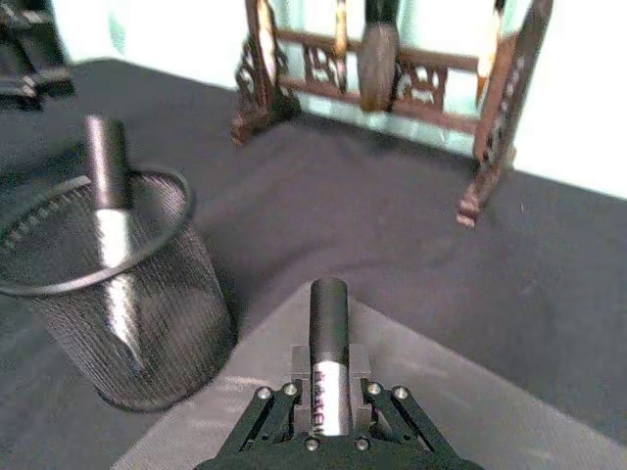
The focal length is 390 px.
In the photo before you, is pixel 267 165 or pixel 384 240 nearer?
pixel 384 240

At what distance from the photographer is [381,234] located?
29.2cm

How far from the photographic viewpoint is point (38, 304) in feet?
0.48

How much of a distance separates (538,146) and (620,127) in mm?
57

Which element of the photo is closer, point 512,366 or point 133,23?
point 512,366

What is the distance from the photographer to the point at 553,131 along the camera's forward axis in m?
0.32

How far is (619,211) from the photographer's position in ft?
0.96

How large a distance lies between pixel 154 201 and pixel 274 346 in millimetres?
105

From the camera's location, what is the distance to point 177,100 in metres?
0.54

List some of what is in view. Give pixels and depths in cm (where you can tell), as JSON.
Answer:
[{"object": "pen holder", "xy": [147, 343], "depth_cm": 17.4}, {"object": "brush rack", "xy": [392, 88], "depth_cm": 32.5}, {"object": "marker", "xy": [328, 313], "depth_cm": 16.3}, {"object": "clear sheet", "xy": [470, 392]}]

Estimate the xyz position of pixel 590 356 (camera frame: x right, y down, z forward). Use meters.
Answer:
(0.149, 0.065, 0.204)

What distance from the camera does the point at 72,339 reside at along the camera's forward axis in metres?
0.16

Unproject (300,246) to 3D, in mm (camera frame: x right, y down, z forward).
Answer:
(-8, 8, 289)

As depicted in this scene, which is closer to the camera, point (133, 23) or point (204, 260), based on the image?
point (204, 260)

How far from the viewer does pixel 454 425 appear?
182 millimetres

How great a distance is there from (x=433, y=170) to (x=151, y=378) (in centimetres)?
28.5

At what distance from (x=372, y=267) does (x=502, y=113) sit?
139 millimetres

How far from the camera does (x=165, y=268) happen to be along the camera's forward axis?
163 mm
